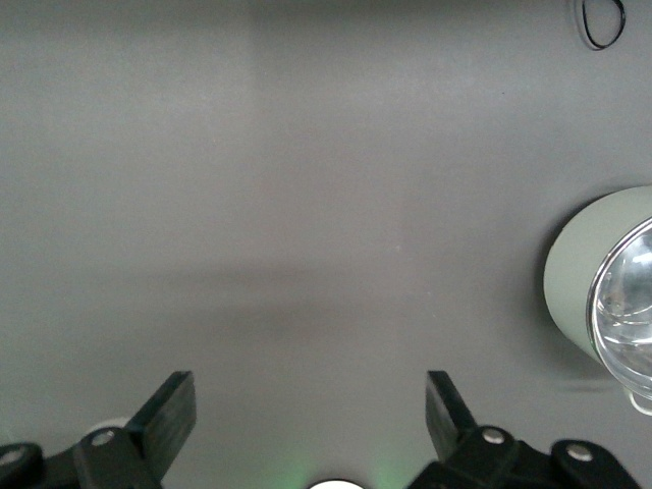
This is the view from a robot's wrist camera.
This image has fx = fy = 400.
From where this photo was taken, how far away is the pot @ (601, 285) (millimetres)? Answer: 443 millimetres from the camera.
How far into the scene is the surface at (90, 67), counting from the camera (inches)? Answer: 21.7 inches from the camera.
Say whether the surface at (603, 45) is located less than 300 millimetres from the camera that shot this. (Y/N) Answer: N
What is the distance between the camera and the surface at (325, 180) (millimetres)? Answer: The surface at (325, 180) sits about 566 millimetres away.
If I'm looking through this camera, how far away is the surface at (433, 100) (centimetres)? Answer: Roughly 53.1 centimetres.
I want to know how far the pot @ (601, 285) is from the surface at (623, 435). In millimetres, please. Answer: Around 358 millimetres, point to point.
